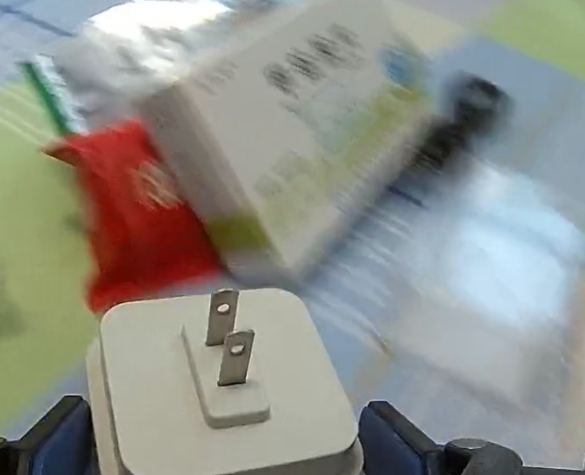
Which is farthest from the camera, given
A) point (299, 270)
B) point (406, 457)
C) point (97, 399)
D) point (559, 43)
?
point (559, 43)

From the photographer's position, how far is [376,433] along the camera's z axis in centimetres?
12.2

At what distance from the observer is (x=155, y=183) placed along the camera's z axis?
0.199 meters

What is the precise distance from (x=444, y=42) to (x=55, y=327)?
278 mm

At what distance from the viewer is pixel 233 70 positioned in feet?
0.629

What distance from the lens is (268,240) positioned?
0.194 metres

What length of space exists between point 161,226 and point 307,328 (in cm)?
7.5

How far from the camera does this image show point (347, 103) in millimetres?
228

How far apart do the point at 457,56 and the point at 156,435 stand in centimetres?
30.0

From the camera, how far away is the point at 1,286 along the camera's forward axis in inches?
7.71

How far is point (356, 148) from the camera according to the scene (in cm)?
22.9

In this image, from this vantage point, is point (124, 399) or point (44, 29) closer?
point (124, 399)

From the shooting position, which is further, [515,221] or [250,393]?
[515,221]

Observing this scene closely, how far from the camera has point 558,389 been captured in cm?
19.6

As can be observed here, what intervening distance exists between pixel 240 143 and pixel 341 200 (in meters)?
0.045

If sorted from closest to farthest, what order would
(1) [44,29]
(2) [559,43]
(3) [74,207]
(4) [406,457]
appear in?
(4) [406,457], (3) [74,207], (1) [44,29], (2) [559,43]

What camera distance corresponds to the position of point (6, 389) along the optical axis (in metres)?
0.169

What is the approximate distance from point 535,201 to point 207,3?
0.516ft

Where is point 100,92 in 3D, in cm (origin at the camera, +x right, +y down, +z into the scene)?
(-6.8, -5.3, 22.4)

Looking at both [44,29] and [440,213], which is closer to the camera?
[440,213]

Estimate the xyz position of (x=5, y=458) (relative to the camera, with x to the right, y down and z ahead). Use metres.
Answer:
(-0.046, 0.036, 0.093)

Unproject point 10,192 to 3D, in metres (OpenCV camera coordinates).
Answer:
(-0.106, -0.018, 0.230)
